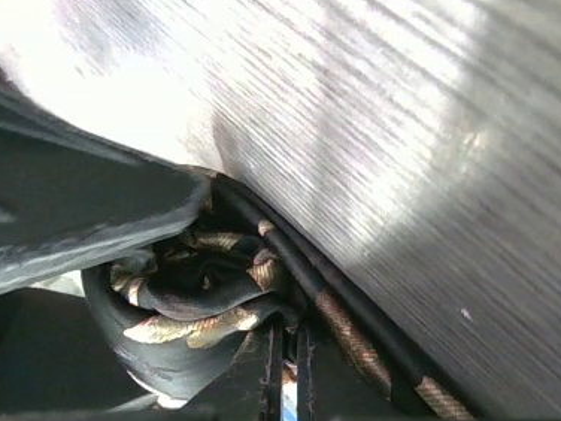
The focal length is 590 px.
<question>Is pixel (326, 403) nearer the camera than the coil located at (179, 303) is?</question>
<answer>Yes</answer>
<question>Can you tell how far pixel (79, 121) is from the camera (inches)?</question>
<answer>~11 inches</answer>
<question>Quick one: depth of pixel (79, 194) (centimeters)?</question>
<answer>~12 centimeters</answer>
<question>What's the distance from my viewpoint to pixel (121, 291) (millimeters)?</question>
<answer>~133 millimeters</answer>
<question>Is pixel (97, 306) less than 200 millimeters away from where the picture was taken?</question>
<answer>Yes</answer>
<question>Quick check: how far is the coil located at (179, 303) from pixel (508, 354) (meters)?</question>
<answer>~0.07 meters</answer>
